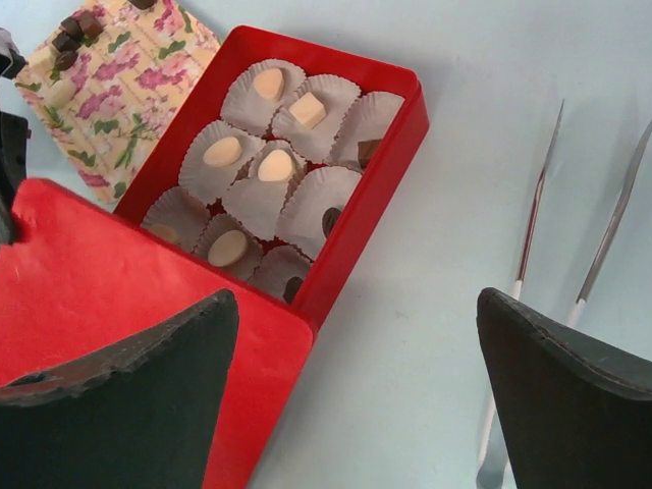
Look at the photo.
What is the forward (approach-axis) distance from the jaw tips to the red box at (x=91, y=279), in mm?
96

left or right of the jaws: the red box at (x=91, y=279)
left

